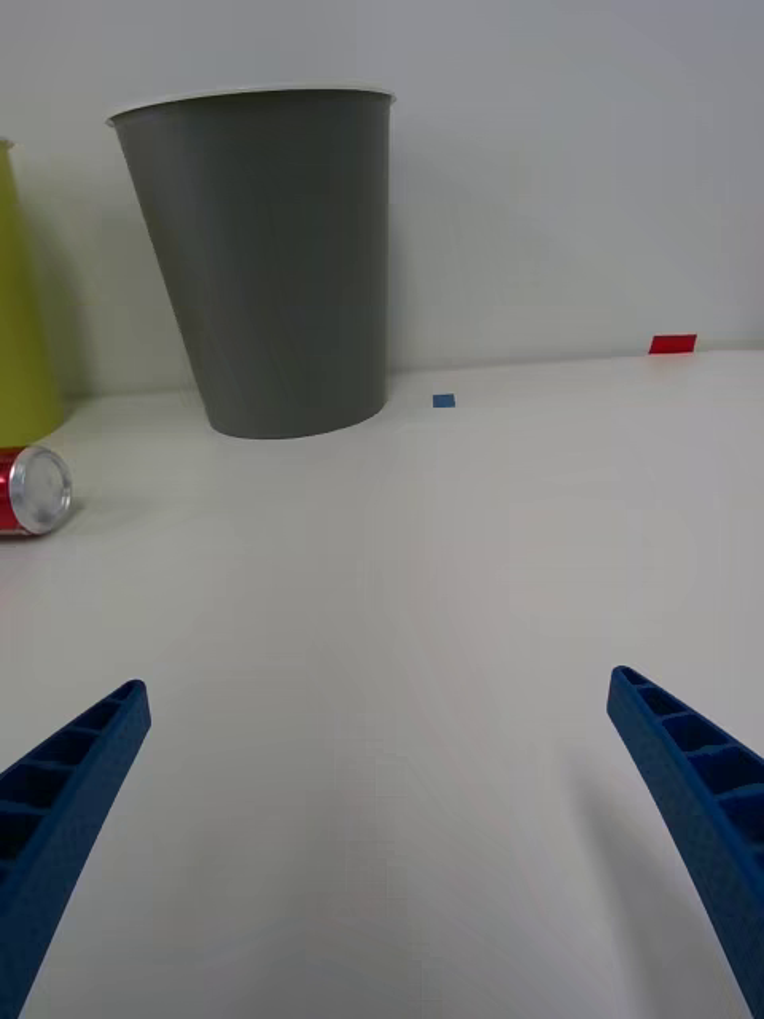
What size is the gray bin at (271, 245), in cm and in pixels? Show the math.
Actual span: about 23.0 cm
Edge pixels: (252, 91), (252, 437)
Apparent span = 437 - 91 = 346 px
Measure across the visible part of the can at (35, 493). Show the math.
Actual span: about 5.0 cm
Edge pixels: (35, 446), (35, 534)
Apparent span = 534 - 446 = 88 px
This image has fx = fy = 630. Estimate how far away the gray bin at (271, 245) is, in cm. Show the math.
Depth = focal length * actual span / apparent span = 630 * 23.0 / 346 = 41.9 cm
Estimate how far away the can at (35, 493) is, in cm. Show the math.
Depth = focal length * actual span / apparent span = 630 * 5.0 / 88 = 35.8 cm
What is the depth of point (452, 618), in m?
0.27
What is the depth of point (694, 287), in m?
0.60
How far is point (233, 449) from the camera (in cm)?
47.8
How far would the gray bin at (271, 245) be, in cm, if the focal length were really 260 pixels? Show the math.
Depth = focal length * actual span / apparent span = 260 * 23.0 / 346 = 17.3 cm
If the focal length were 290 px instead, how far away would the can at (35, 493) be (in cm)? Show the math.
Depth = focal length * actual span / apparent span = 290 * 5.0 / 88 = 16.5 cm
